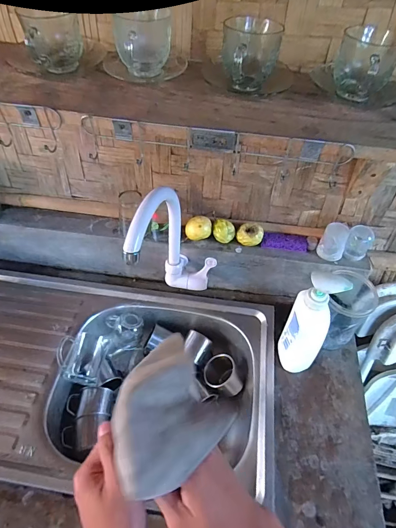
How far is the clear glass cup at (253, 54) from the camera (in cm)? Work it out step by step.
Edge pixels: (251, 16), (251, 93)
True size ~ 10.5 cm
Size in pixels = 93 - 16 = 77 px
Focal length ~ 330 px
Depth = focal length * true size / size in pixels = 330 * 10.5 / 77 = 45.0 cm
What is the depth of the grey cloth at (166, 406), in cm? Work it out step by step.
Edge pixels: (129, 499), (229, 400)
True size ~ 14.4 cm
Size in pixels = sqrt((229 - 129)**2 + (499 - 400)**2) = 141 px
Depth = focal length * true size / size in pixels = 330 * 14.4 / 141 = 33.7 cm
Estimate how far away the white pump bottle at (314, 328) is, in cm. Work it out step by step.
Edge pixels: (335, 274), (285, 370)
True size ~ 19.0 cm
Size in pixels = sqrt((335 - 285)**2 + (370 - 274)**2) = 108 px
Depth = focal length * true size / size in pixels = 330 * 19.0 / 108 = 58.1 cm
